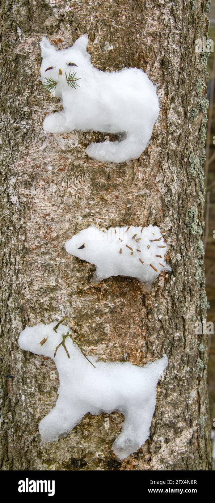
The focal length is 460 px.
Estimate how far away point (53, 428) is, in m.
0.807
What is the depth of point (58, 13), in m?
0.765
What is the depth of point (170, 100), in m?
0.806
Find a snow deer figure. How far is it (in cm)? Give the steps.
Location: (95, 388)
Opposite edges: (19, 338), (149, 424)
Size in the image = sqrt((149 - 19)**2 + (424 - 338)**2) = 156 px
True size ~ 27.0 cm
Depth = focal length * true size / size in the image = 460 * 27.0 / 156 = 79.6 cm
